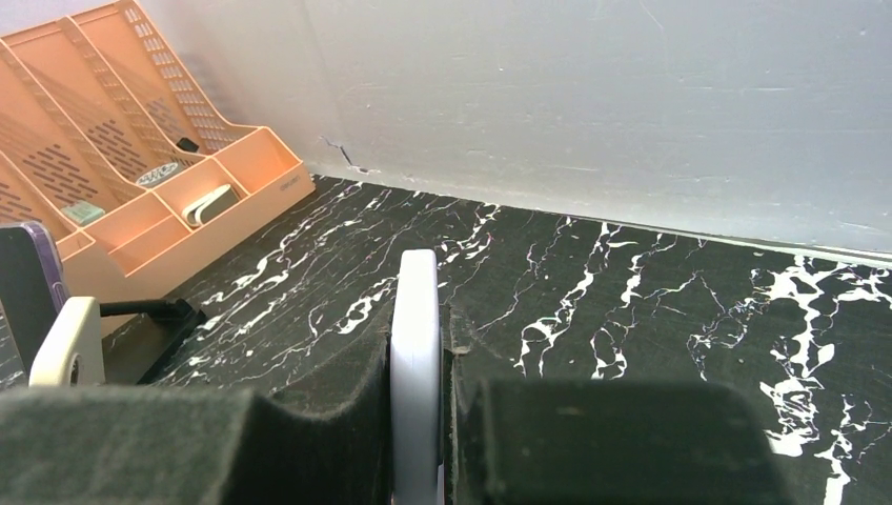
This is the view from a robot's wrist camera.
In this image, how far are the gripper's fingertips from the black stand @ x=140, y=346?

Approximately 404 millimeters.

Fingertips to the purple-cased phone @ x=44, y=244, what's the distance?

335 millimeters away.

